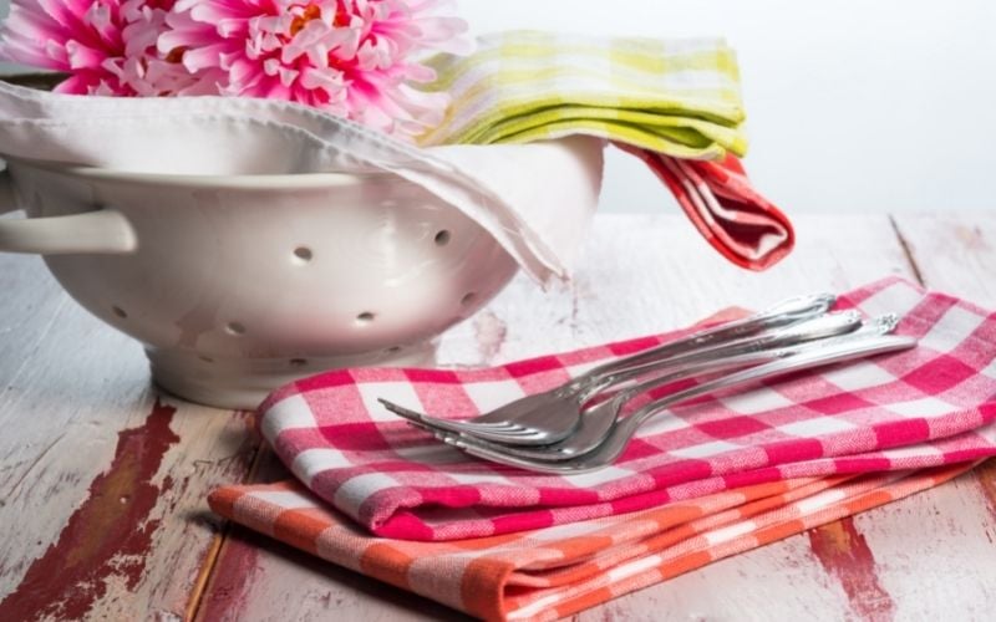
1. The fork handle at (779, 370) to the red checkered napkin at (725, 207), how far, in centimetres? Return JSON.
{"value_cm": 11.8}
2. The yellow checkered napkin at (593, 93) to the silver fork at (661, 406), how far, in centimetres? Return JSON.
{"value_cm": 13.1}
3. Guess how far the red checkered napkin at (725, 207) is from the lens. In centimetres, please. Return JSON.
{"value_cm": 97.0}
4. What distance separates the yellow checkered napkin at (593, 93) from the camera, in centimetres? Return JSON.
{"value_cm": 89.3}
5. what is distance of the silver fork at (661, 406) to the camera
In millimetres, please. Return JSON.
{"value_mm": 846}
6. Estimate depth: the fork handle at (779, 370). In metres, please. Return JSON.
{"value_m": 0.873}
